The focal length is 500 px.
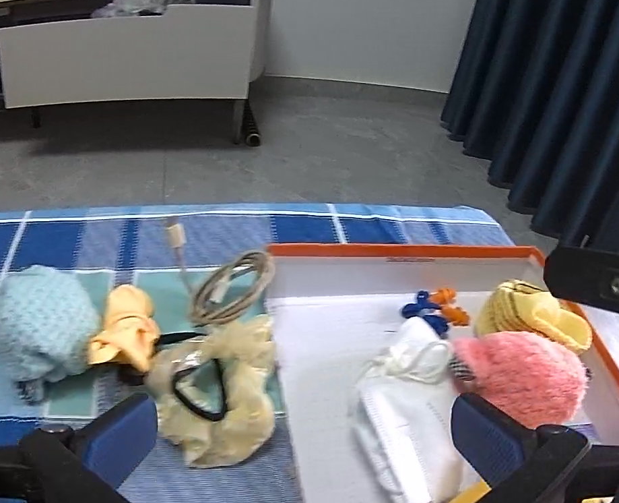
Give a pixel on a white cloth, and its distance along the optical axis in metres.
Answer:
(409,404), 0.254 metres

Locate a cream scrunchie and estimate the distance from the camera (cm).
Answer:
(220, 397), 26.3 cm

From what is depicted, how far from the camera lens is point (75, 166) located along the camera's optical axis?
1108 millimetres

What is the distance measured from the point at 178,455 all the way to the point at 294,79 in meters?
1.457

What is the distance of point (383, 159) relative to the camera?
1342 millimetres

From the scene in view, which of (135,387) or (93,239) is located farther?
(93,239)

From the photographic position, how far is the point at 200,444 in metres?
0.247

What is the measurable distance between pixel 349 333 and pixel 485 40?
1.250 metres

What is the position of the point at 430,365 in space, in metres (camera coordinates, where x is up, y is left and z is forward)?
(-0.061, -0.066, 0.263)

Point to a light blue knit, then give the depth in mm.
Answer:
(38, 323), 244 mm

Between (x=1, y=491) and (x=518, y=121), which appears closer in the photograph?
(x=1, y=491)

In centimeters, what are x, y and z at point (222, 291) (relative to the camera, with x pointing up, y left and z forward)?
(-2.6, 5.8, 33.3)

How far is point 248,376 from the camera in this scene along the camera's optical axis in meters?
0.265

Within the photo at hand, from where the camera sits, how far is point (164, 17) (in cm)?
94.5

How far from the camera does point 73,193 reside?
1.033 meters

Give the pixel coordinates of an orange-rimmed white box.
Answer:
(607, 367)

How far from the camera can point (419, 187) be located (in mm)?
1260

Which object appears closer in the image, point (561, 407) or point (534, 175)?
point (561, 407)

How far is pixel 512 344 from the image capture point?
256 millimetres

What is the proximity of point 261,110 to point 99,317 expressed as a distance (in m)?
1.246

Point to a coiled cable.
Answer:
[234,282]

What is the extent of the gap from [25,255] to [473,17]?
4.533 ft

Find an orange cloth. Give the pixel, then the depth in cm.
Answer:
(126,330), 27.0 cm
